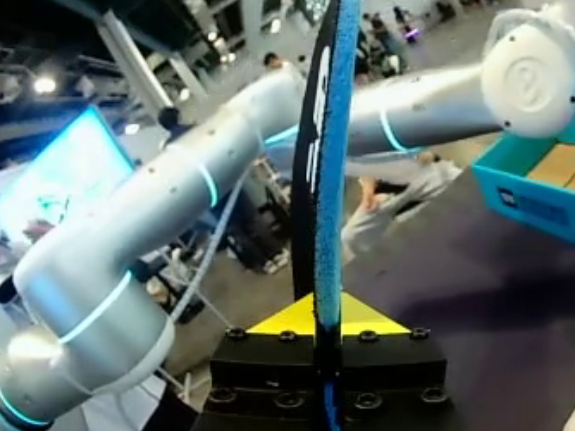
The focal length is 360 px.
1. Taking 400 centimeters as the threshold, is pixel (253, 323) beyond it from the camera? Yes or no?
No.
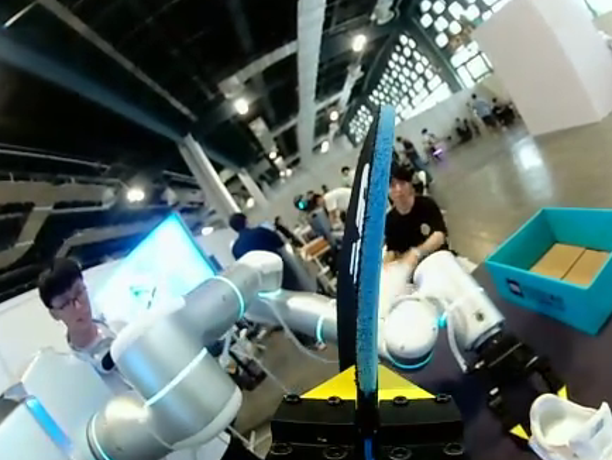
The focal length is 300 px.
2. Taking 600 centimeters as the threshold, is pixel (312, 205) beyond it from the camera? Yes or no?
No.
